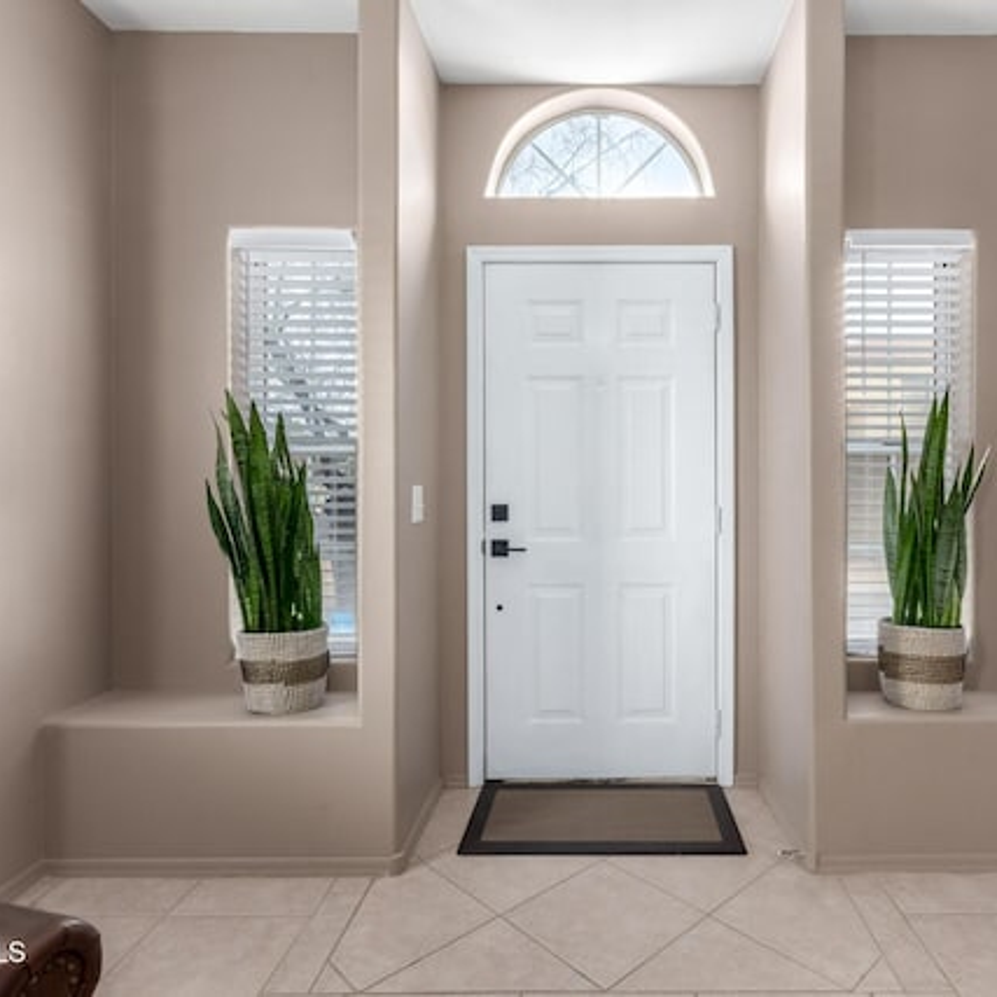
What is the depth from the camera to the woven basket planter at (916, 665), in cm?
261.1
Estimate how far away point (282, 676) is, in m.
2.57
